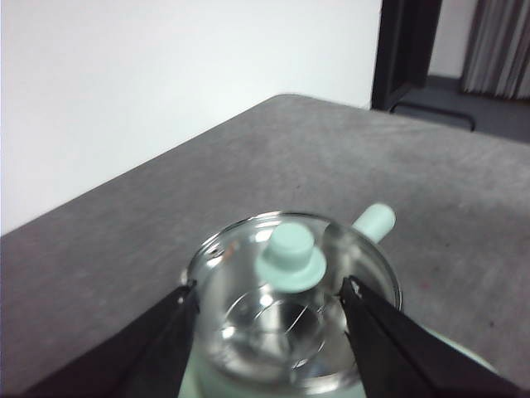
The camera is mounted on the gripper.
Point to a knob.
(290,256)
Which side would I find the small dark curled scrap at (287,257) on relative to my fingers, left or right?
Small dark curled scrap not found
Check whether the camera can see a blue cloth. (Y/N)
N
